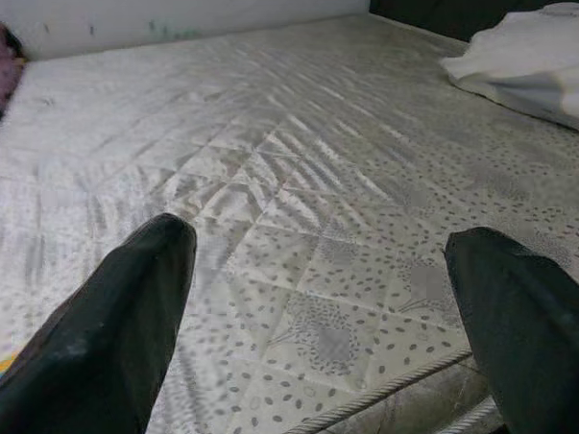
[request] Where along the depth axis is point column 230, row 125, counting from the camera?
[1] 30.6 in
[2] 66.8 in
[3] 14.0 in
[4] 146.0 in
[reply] [1] 30.6 in
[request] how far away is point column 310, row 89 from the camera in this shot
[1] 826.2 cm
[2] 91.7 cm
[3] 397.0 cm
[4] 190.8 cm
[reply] [2] 91.7 cm
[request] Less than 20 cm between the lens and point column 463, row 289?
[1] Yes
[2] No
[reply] [1] Yes
